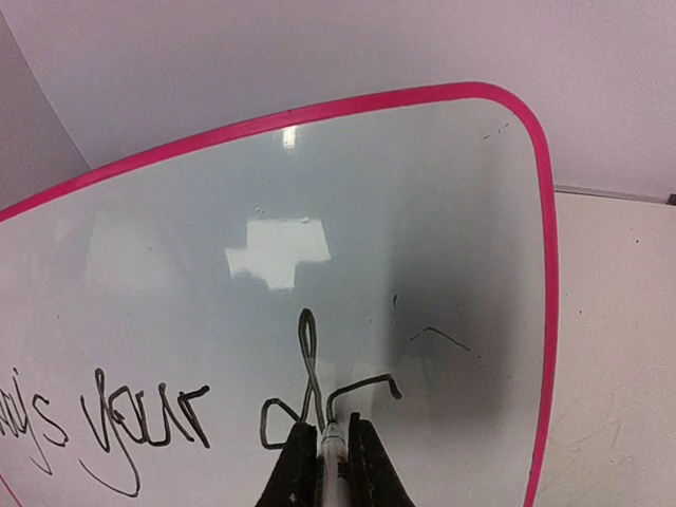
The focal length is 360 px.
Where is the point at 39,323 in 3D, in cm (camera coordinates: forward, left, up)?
(14.2, 14.8, -3.5)

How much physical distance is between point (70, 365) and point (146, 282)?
2.98 inches

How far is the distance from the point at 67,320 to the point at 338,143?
0.146 metres

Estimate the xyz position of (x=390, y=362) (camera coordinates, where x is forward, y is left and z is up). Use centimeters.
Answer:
(12.6, -2.1, -3.9)

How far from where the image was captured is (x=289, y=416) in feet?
0.444

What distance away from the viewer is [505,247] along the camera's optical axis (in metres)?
0.114

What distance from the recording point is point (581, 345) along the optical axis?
0.930 feet

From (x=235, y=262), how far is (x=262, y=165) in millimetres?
35

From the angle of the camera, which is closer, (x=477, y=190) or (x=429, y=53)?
(x=477, y=190)

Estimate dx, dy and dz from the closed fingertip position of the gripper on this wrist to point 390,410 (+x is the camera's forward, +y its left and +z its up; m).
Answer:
(0.037, -0.021, -0.009)

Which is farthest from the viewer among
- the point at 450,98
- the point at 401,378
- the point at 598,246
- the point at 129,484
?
the point at 598,246

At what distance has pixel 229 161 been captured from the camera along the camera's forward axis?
116 mm

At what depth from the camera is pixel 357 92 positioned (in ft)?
1.425

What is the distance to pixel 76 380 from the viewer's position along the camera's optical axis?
14.6 centimetres

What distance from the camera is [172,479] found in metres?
0.153

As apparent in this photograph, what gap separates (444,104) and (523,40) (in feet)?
1.096

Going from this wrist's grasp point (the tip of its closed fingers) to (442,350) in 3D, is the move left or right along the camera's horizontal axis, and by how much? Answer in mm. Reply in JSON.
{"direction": "right", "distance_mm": 38}

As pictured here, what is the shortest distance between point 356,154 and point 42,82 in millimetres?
791

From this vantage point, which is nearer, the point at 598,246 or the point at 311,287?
the point at 311,287

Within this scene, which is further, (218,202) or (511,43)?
(511,43)

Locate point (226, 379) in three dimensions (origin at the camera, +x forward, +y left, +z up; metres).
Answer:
(0.135, 0.041, -0.050)

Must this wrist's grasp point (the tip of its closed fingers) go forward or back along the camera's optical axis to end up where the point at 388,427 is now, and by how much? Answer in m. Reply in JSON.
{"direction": "forward", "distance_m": 0.038}

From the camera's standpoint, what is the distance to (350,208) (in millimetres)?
116

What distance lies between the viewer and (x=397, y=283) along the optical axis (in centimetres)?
12.0

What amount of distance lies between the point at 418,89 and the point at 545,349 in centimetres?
10.5

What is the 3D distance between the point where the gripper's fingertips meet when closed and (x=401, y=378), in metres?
0.041

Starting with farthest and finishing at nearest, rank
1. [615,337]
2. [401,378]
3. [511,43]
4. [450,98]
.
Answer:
1. [511,43]
2. [615,337]
3. [401,378]
4. [450,98]
